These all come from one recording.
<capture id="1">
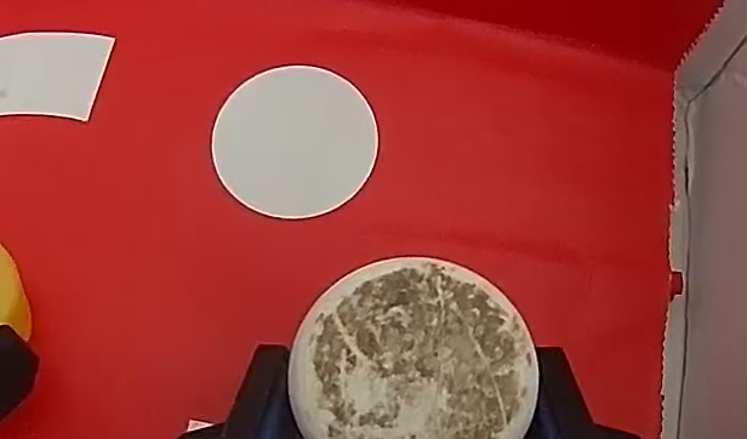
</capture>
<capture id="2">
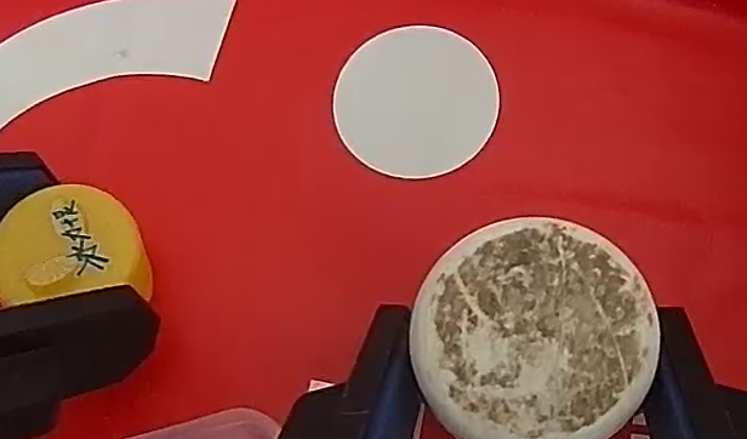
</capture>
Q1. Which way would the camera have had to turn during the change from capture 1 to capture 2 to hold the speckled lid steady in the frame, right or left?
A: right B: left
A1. A

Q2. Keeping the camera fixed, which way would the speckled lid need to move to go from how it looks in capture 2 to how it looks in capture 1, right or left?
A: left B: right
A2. A

